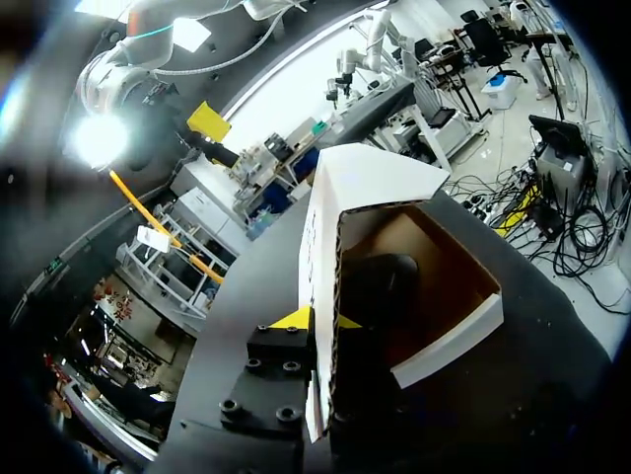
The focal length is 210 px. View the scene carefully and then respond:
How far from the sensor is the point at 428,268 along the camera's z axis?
0.156 metres

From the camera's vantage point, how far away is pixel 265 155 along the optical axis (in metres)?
4.577

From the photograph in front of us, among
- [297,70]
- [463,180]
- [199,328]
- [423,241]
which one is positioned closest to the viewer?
[423,241]

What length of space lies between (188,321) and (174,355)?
4.975ft

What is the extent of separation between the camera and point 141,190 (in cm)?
325.2

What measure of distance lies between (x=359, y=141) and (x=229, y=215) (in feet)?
13.500

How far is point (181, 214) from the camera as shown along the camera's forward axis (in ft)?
11.672

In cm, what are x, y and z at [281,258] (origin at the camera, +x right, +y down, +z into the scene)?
(-7.4, 5.5, 42.6)

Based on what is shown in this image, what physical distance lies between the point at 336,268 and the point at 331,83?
7.392 ft

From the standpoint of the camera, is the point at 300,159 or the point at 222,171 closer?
the point at 300,159

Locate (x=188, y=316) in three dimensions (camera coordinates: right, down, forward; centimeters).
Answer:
(-204.9, 135.1, 267.3)

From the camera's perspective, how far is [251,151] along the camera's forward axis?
4544 mm

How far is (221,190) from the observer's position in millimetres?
4734

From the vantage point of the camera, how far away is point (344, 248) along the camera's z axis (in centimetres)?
27.7

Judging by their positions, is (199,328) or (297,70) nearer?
(199,328)

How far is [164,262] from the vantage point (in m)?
2.558

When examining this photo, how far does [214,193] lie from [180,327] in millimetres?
3122

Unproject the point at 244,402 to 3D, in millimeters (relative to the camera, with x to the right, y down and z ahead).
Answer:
(-25, 57, 49)

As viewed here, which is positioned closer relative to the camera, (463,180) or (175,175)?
(463,180)

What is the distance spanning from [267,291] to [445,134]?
1.663m

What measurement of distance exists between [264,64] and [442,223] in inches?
193.69

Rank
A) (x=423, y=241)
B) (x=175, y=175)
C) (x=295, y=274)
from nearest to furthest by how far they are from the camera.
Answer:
(x=423, y=241), (x=295, y=274), (x=175, y=175)

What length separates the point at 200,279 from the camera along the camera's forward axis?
2.916 meters
